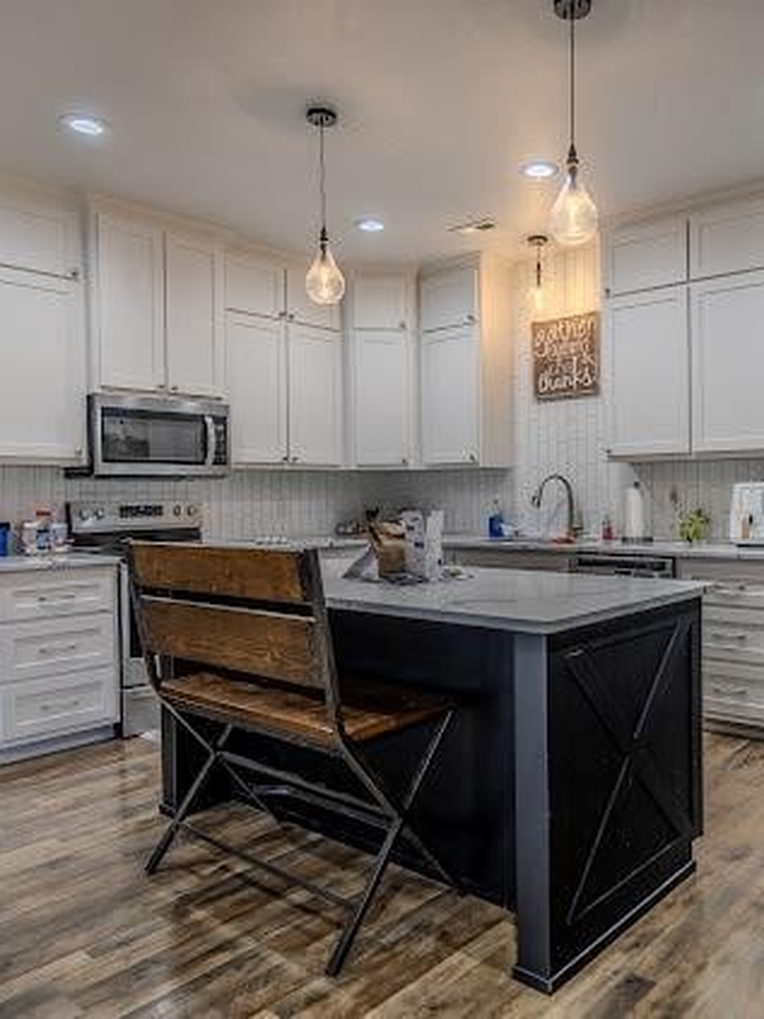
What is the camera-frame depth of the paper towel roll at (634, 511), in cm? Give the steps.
Opposite edges: (636, 481), (636, 541)
Real span across the view ≈ 33.7 cm
Span in pixels = 541 - 481 = 60 px
Focal length ≈ 820 px
Distance = focal length · real span / span in pixels = 820 · 33.7 / 60 = 460.6 cm
